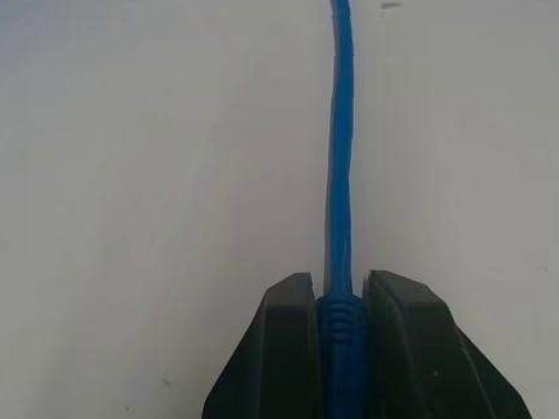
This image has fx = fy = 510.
Input: Find which of the spot at [428, 256] and the spot at [280, 285] lies farther from the camera.
Output: the spot at [428, 256]
Input: What distance is the spot at [231, 110] from the camera at, in m? Roughly is fine.
Output: roughly 0.13 m
Input: Is the distance from the camera to the spot at [310, 27] greater than the distance to the spot at [445, 164]?
Output: yes
